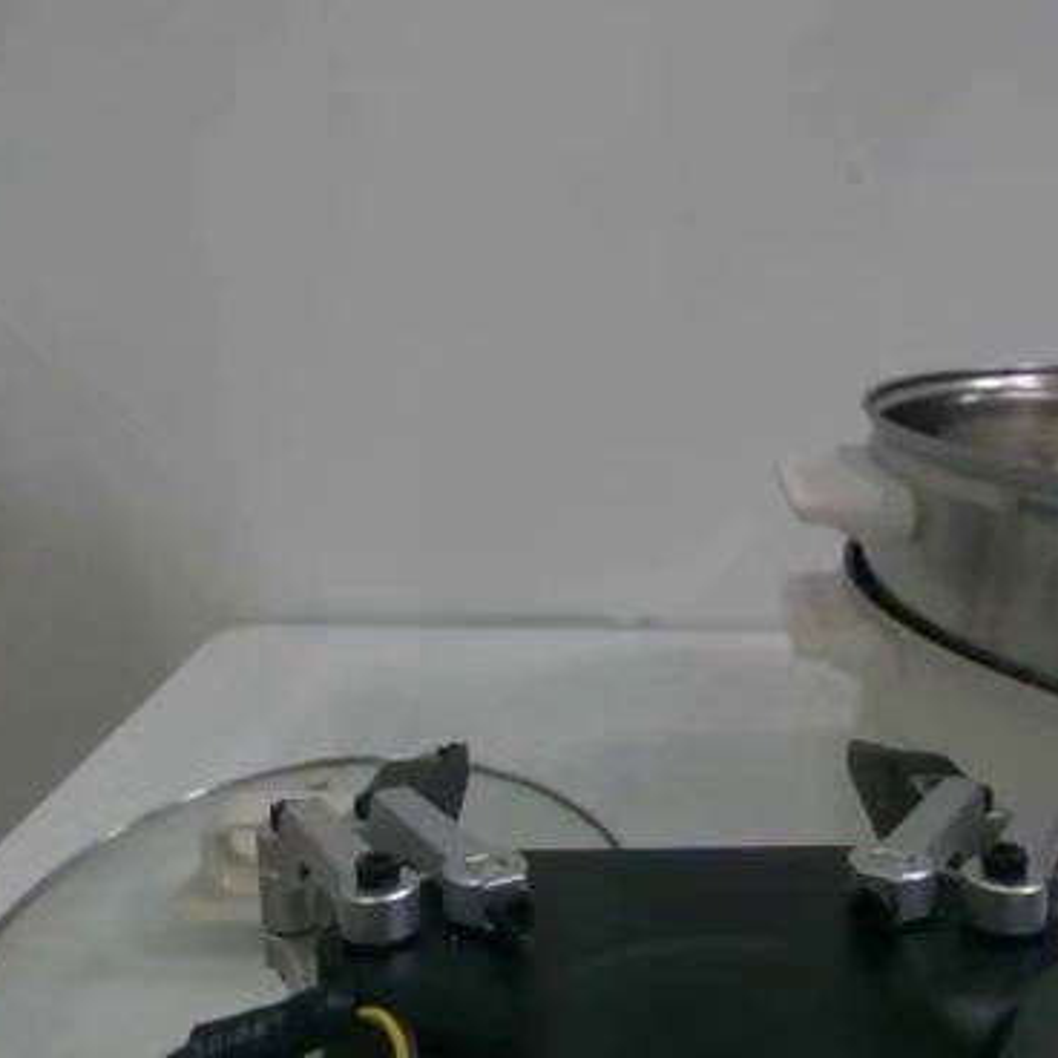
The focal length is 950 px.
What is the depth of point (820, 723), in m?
0.581
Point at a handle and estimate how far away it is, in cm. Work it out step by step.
Location: (843, 490)
Endpoints: (795, 510), (901, 483)
Size in the image = sqrt((901 - 795)^2 + (510 - 483)^2) = 109 px
Actual size: about 4.0 cm
Distance = focal length * actual size / size in the image = 950 * 4.0 / 109 = 34.9 cm
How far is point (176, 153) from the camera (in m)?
0.632
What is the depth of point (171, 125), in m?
0.626
